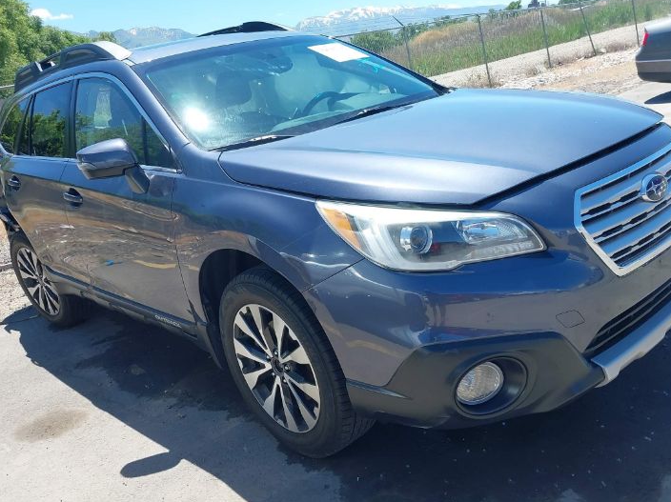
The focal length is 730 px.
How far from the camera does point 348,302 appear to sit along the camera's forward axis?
2594mm

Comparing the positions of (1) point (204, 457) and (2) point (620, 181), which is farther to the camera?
(1) point (204, 457)

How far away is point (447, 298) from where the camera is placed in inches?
95.7

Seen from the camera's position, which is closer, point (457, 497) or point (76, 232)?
point (457, 497)

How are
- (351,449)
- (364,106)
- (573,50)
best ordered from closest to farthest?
1. (351,449)
2. (364,106)
3. (573,50)

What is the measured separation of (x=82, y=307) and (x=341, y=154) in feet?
10.7

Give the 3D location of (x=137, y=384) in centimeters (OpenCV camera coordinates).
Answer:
(-119, 81, 439)

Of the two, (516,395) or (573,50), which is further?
(573,50)

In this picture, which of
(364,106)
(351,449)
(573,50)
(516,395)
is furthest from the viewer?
(573,50)

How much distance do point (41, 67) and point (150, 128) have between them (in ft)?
7.03

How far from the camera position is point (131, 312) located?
13.7 ft

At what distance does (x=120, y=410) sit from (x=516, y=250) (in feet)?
8.54

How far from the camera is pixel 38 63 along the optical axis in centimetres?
522

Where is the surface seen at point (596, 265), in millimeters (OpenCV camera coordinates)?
(913, 50, 2534)

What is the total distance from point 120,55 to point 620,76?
12806 mm

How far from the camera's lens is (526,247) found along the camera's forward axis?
2.50 meters

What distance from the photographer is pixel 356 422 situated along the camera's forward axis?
2.93m

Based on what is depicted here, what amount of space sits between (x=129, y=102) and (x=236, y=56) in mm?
682

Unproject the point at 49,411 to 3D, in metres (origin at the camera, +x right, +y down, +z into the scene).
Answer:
(-1.67, 0.94, 4.25)

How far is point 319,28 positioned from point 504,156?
1219 centimetres

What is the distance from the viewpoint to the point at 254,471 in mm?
3247

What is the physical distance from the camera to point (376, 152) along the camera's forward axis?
2.87 m

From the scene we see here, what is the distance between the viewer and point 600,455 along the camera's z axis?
9.43ft
